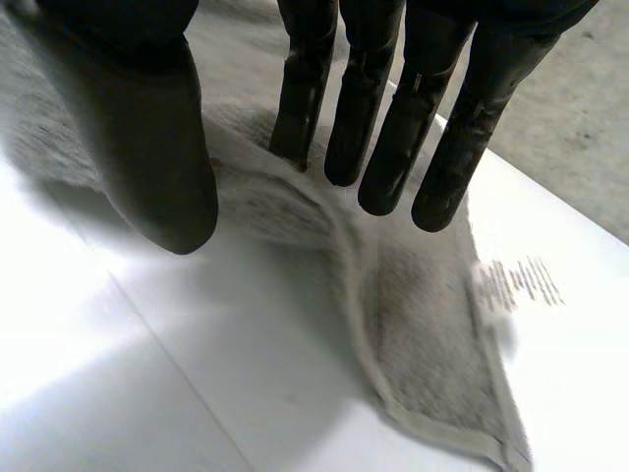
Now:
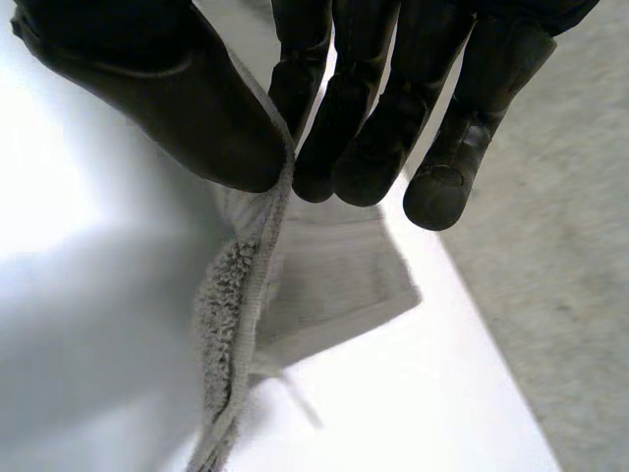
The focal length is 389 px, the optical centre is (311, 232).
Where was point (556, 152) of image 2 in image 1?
out of view
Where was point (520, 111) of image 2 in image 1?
[610, 24]
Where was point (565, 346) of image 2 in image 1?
out of view
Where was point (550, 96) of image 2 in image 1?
out of view
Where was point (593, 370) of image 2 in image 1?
out of view
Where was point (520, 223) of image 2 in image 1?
out of view
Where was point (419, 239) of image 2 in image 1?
[552, 213]
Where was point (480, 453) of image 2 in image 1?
out of view
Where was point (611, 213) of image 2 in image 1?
out of view
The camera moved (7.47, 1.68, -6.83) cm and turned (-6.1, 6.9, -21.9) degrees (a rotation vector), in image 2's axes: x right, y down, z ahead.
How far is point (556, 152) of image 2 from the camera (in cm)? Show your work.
In image 1: out of view, so can't triangulate
Estimated depth ~ 51.5 cm
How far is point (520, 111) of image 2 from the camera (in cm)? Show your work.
In image 1: (610, 24)
Lens distortion: small
Without the rotation = (610, 24) rotated by (6.1, -6.9, 21.9) degrees = (612, 106)
Disparity in x = 612 - 520 = 92 px
Pixels from centre = 612 - 311 = 301 px
Depth = (focal length * move right - pixels from centre * move ahead) / disparity = (389 * 7.47 - 301 * (-6.83)) / 92 = (2905.83 - (-2055.83)) / 92 = 4961.66 / 92 = 53.9 cm
